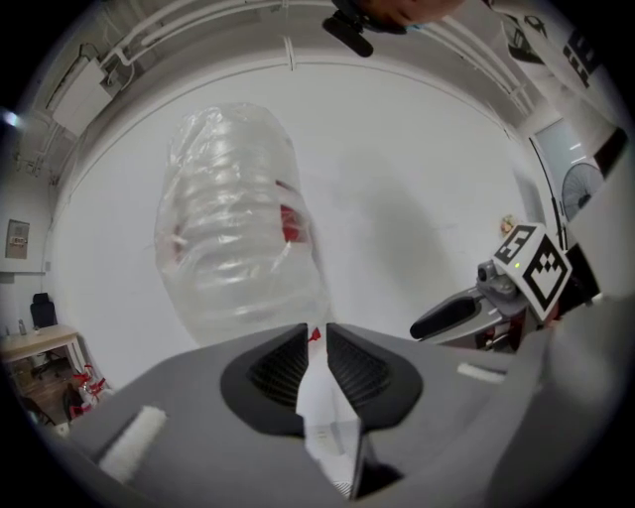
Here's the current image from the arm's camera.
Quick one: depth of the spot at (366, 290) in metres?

0.429

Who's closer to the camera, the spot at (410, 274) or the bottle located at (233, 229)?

bottle located at (233, 229)

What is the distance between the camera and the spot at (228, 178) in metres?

0.167

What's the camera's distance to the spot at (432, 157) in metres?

0.493

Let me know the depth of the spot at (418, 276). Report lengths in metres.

0.446

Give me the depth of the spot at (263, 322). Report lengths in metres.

0.185

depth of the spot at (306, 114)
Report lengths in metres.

0.462

